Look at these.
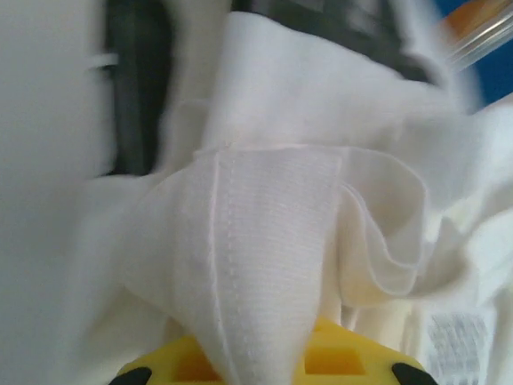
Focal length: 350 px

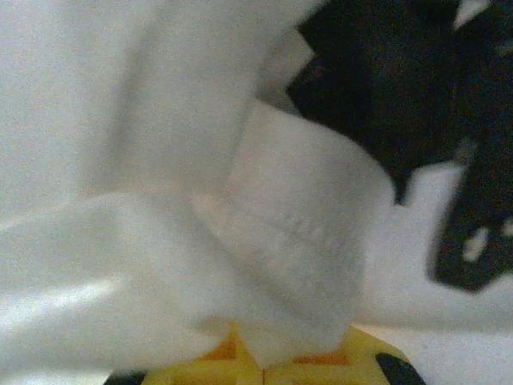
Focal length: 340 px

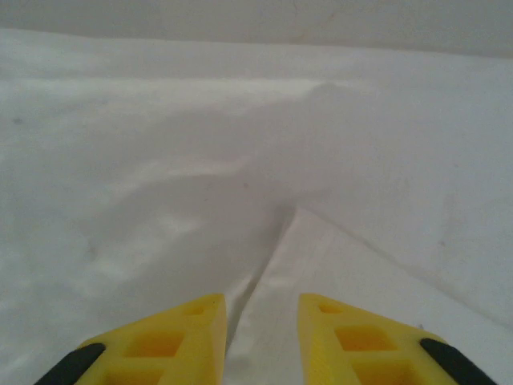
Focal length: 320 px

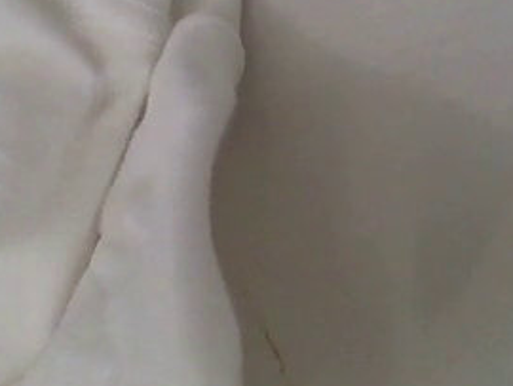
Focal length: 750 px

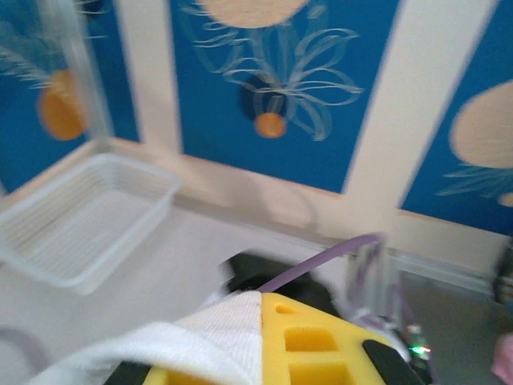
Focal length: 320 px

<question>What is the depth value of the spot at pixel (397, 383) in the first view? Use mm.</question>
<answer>57</answer>
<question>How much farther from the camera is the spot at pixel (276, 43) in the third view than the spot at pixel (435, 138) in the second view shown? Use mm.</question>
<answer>51</answer>
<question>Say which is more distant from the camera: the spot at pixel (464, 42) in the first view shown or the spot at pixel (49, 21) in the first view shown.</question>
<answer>spot at pixel (464, 42) in the first view shown</answer>
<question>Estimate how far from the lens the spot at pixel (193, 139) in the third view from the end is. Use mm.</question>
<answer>129</answer>
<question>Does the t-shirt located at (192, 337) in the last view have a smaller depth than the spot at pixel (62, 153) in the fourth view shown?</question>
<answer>Yes.</answer>
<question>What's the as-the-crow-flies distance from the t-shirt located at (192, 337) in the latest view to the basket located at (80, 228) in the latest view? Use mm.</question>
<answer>791</answer>
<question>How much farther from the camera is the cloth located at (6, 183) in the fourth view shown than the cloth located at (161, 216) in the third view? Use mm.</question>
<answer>87</answer>
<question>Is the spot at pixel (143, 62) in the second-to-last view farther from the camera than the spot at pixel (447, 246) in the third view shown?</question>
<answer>Yes.</answer>
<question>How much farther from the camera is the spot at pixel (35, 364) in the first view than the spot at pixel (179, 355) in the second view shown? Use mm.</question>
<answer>150</answer>
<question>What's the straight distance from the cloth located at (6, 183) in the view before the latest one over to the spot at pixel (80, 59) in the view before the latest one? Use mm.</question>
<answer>43</answer>
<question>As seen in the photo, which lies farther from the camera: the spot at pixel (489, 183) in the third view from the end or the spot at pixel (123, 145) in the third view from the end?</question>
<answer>spot at pixel (489, 183) in the third view from the end</answer>
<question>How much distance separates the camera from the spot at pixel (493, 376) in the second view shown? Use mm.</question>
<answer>98</answer>
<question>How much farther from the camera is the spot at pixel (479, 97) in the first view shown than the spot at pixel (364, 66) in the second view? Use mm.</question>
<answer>621</answer>
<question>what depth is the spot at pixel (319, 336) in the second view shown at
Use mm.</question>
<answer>72</answer>
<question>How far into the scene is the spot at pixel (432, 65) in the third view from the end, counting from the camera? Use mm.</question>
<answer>143</answer>
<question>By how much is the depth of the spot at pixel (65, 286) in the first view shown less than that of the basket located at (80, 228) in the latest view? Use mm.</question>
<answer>503</answer>
